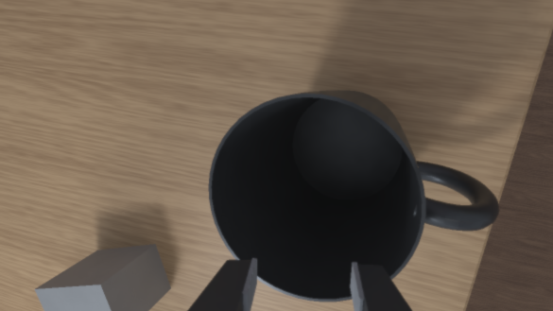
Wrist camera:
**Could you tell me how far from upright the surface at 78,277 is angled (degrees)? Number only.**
0

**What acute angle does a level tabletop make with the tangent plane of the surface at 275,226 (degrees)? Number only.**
87

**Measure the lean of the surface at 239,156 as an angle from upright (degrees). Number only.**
3

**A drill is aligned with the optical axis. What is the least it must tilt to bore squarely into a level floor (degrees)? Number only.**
23

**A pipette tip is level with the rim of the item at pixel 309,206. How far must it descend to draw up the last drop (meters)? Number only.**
0.096

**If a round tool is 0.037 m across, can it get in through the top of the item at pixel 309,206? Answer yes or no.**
yes

